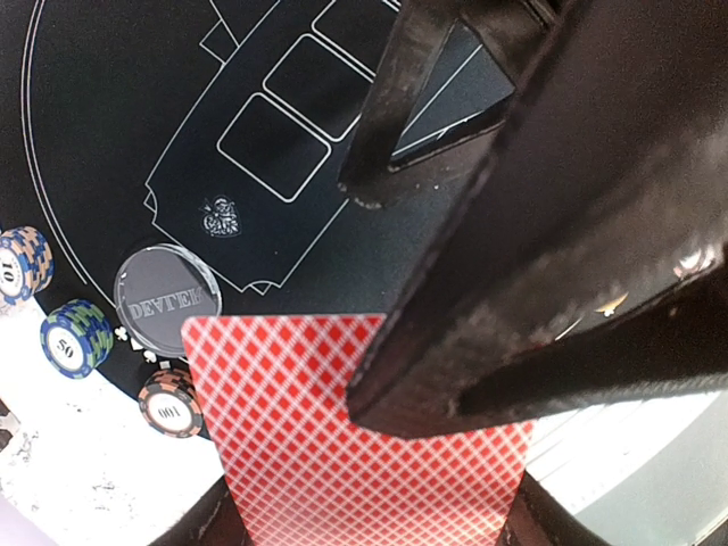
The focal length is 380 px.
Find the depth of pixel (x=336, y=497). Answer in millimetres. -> It's roughly 71 mm from the lens.
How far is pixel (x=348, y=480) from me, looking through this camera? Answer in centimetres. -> It's 7.0 cm away.
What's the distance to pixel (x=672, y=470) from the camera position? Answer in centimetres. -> The camera is 28.0 cm from pixel (x=672, y=470).
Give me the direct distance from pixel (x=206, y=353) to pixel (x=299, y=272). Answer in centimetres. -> Estimated: 12.5 cm.
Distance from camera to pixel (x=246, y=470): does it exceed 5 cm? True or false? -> true
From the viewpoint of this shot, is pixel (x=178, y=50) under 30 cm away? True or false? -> true
